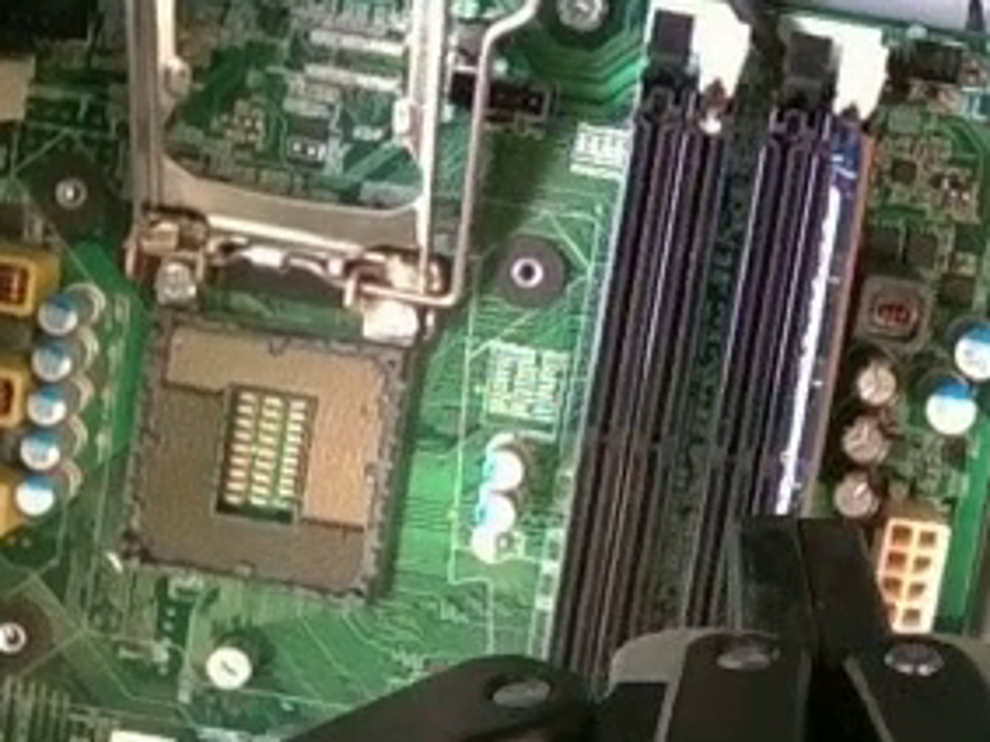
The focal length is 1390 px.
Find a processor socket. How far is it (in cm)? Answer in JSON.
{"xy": [285, 449], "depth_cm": 22.5}
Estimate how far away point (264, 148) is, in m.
0.221
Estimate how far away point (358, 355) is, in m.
0.221
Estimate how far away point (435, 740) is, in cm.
10.0
